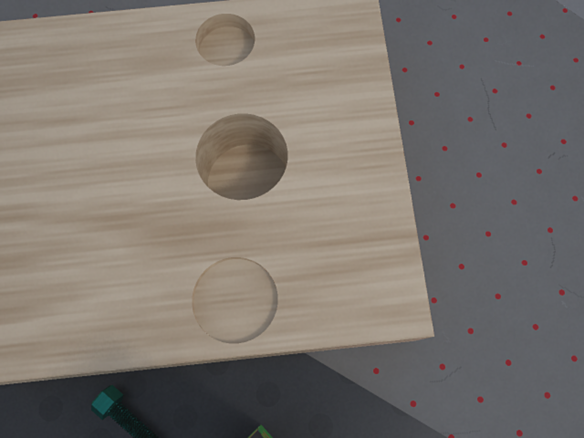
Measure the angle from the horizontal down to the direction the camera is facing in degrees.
75 degrees
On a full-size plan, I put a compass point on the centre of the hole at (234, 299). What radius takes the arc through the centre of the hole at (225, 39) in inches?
5 in
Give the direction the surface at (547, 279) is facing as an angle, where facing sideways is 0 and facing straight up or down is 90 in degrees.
90 degrees
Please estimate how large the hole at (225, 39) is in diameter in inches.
1 in
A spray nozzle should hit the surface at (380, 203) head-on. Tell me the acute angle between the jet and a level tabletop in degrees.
90 degrees
